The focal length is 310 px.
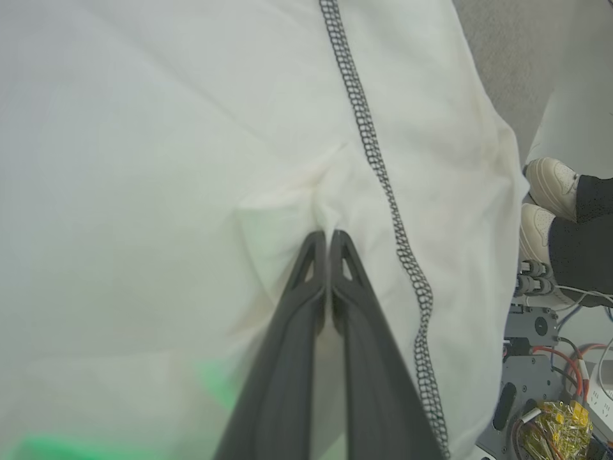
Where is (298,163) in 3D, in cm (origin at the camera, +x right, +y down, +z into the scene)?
(-0.3, -2.7, 12.4)

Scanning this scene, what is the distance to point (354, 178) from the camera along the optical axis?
129 mm

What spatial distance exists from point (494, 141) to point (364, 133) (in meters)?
0.074

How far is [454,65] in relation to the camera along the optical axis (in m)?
0.153

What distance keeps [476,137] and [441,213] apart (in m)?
0.045

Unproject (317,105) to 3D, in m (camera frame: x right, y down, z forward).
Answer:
(0.005, -0.054, 0.132)

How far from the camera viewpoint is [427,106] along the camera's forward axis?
14.8cm

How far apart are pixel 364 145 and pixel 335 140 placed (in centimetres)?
1.5

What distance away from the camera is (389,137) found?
0.466 feet

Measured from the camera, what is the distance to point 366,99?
0.140 m

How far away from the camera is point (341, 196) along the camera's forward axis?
0.401ft

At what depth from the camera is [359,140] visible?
0.137m

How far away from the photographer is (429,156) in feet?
0.486

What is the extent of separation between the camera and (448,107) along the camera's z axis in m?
0.151

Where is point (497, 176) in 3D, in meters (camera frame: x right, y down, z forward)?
(0.100, -0.028, 0.158)
